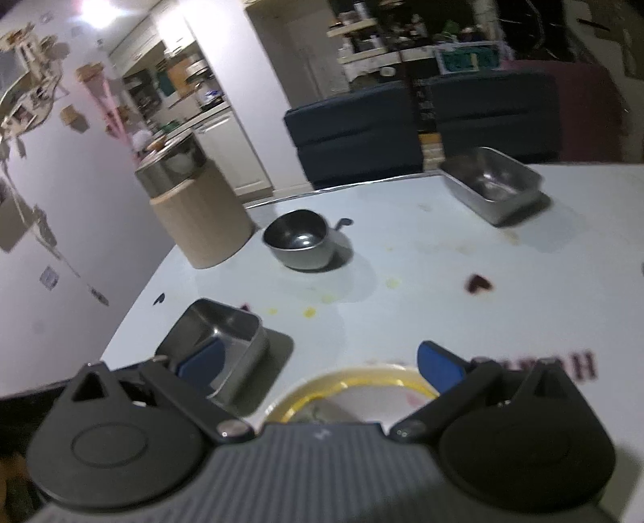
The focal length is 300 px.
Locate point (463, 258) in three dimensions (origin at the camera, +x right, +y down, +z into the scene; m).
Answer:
(0.151, -0.026, 0.321)

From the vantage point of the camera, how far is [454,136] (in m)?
0.692

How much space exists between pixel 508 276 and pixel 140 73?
132.92 inches

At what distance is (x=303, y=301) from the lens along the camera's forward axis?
1.204 feet

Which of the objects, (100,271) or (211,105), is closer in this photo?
(100,271)

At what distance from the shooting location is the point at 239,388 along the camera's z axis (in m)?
0.296

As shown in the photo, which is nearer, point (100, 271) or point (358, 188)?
point (358, 188)

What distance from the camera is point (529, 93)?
533 mm

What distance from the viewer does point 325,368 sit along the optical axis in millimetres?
290

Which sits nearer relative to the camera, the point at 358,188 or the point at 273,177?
the point at 358,188

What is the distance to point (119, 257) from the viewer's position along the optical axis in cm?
86.1

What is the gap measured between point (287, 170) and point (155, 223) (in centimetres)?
141.8

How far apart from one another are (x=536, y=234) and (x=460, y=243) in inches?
3.98

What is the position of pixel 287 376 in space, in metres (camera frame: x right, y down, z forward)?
(-0.045, 0.098, 0.298)

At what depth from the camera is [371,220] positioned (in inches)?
17.12

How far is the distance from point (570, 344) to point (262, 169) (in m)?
2.474

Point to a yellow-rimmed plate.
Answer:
(353, 386)

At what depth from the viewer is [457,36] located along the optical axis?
1.194m
